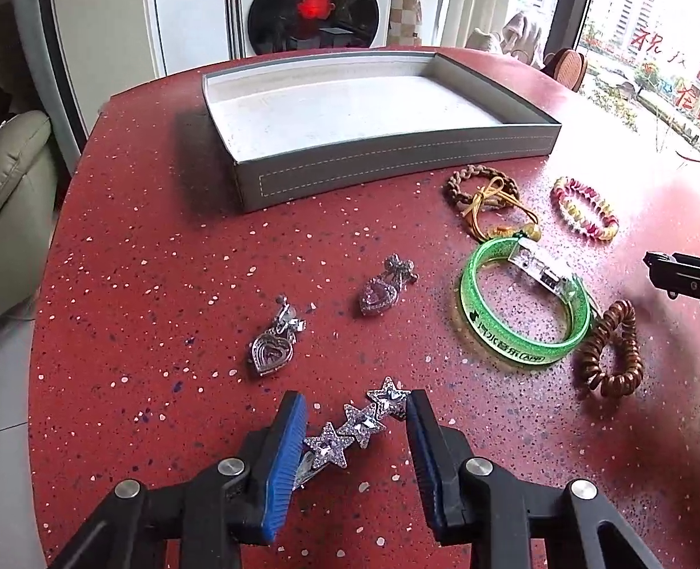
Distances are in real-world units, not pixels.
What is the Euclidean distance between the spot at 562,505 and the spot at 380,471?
7.8 cm.
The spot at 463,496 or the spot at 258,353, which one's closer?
The spot at 463,496.
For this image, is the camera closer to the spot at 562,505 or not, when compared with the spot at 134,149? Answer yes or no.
Yes.
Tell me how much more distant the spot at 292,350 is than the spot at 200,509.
9.0 cm.
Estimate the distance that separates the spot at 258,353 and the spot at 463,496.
10.6 cm.
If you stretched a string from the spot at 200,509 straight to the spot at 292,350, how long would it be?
9.2 cm.
